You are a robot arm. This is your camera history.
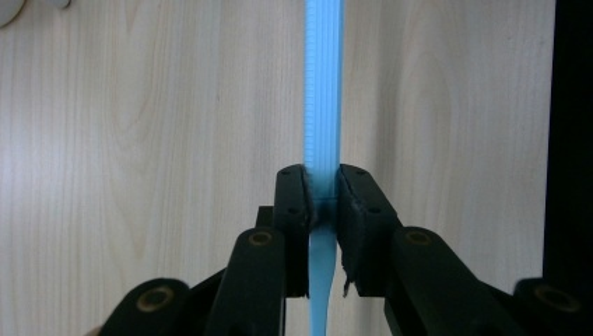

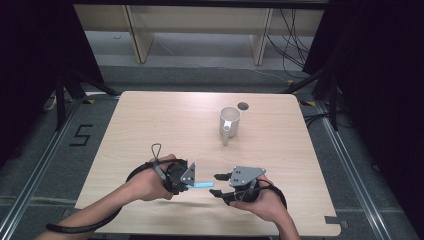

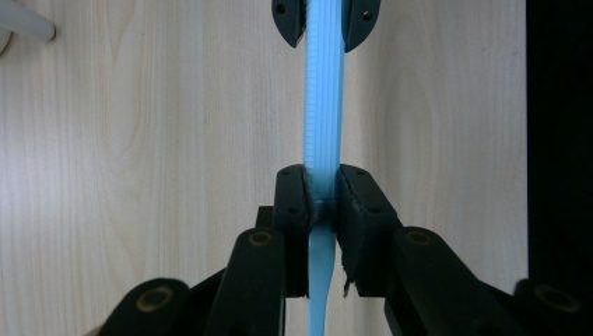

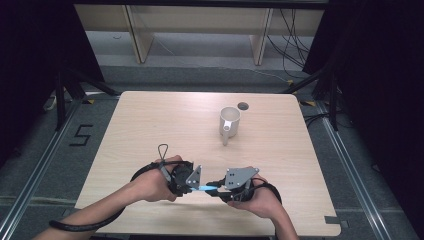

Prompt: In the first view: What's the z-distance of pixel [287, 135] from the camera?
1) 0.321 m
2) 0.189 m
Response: 2

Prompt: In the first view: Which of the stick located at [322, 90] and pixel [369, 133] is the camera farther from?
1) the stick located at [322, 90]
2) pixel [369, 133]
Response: 2

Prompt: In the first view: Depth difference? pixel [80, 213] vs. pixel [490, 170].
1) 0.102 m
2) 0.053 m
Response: 2

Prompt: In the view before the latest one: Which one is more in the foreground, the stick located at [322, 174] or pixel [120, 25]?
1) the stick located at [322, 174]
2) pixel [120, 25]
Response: 1

